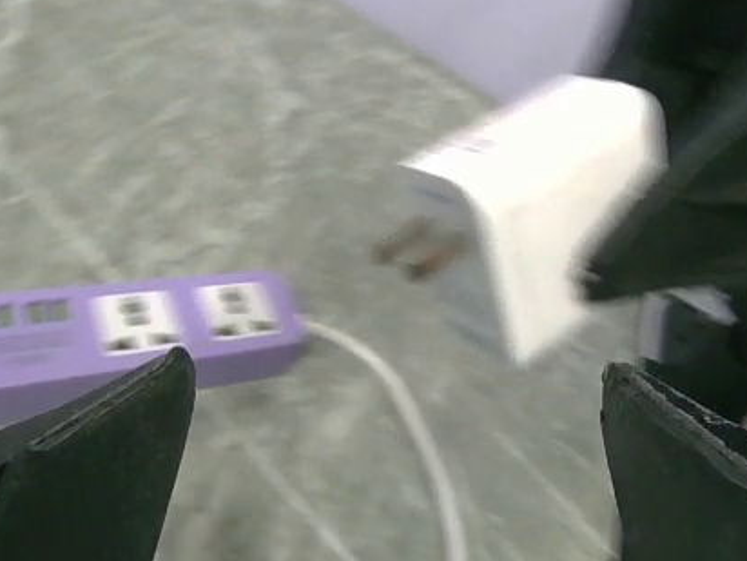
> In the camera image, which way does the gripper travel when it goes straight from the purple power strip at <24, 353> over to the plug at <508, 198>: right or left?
right
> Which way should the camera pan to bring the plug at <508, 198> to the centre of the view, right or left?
right
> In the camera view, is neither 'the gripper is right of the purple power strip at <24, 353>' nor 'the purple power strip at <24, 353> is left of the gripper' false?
yes
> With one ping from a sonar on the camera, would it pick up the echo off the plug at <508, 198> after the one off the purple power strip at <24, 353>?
no
